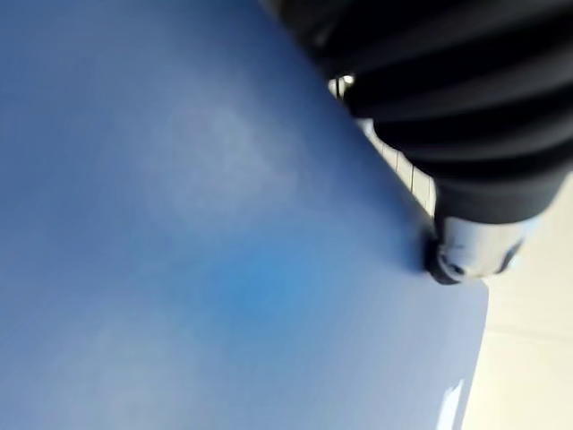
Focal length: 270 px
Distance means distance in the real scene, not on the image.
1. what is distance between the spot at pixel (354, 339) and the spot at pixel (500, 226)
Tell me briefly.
Approximately 5.2 cm.
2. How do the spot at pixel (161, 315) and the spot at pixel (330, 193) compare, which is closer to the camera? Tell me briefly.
That's the spot at pixel (161, 315).
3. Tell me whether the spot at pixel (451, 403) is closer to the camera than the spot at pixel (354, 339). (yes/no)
no
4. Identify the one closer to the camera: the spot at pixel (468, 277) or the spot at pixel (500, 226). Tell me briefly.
The spot at pixel (500, 226) is nearer.
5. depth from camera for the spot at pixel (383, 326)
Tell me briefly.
9.0 cm.
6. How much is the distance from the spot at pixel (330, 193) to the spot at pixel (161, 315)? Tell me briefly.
4.4 cm or so.
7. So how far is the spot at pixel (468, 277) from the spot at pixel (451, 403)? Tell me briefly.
Roughly 8.1 cm.
